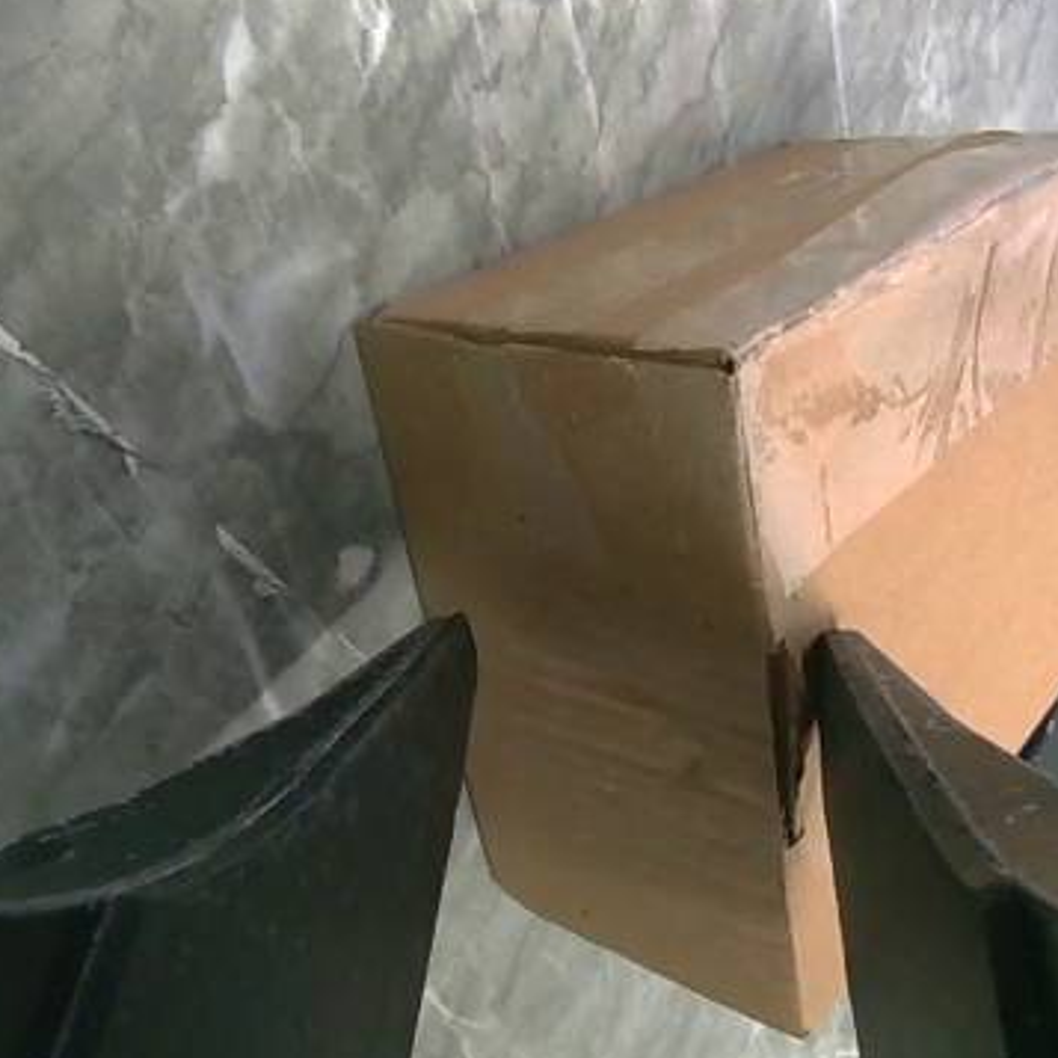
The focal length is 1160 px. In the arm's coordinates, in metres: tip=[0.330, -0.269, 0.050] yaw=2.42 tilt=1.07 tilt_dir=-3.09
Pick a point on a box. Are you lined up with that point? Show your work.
Box: at (780, 404)
Going straight down, the gripper lands at: (640, 652)
Error right in the image ≈ -0.003 m
Error up in the image ≈ 0.034 m
Image right, in the arm's axes = (cos(yaw), sin(yaw)) = (cos(2.42), sin(2.42)) = (-0.751, 0.661)
Image up, in the arm's axes = (-sin(yaw), cos(yaw)) = (-0.661, -0.751)
Move = error right × image right + error up × image up = -0.003 × (-0.751, 0.661) + 0.034 × (-0.661, -0.751) = (-0.020, -0.028) m
Target = tip + move = (0.330, -0.269) + (-0.020, -0.028) = (0.310, -0.297) m
Length of the move = √((-0.020)² + (-0.028)²) = 0.034 m
Lined up (within 0.02 m)? 0.034 ≥ 0.02, so no
